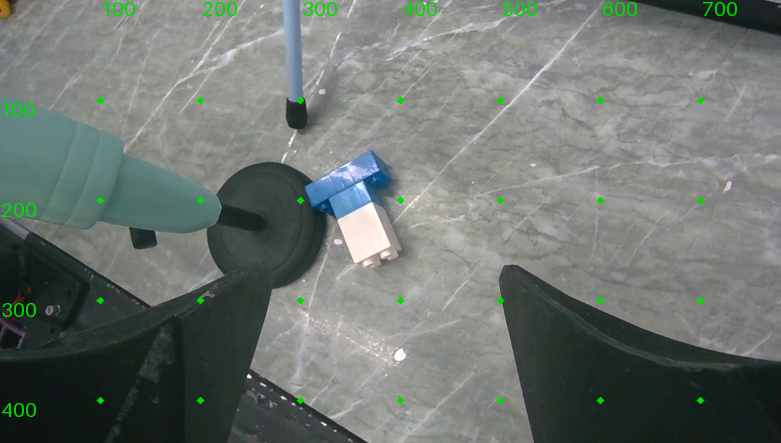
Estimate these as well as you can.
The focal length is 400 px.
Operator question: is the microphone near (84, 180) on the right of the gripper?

Nope

